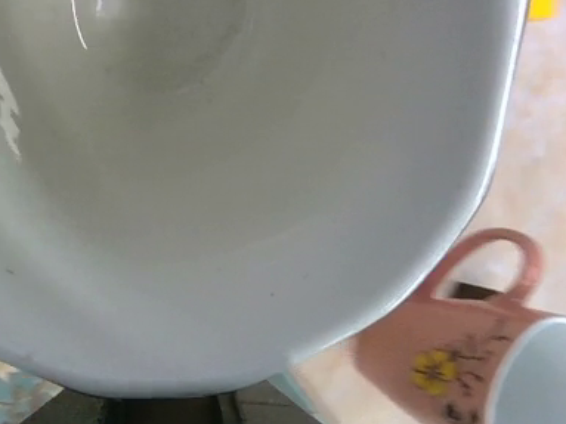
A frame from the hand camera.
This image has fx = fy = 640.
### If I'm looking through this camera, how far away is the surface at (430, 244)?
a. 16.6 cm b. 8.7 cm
b. 8.7 cm

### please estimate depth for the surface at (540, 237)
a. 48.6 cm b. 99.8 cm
a. 48.6 cm

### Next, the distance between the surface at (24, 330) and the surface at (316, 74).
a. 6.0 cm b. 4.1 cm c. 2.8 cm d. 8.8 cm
a. 6.0 cm

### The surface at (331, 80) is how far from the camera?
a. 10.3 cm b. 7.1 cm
a. 10.3 cm

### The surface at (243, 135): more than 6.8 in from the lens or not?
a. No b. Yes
a. No

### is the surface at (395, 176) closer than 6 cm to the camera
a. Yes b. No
b. No

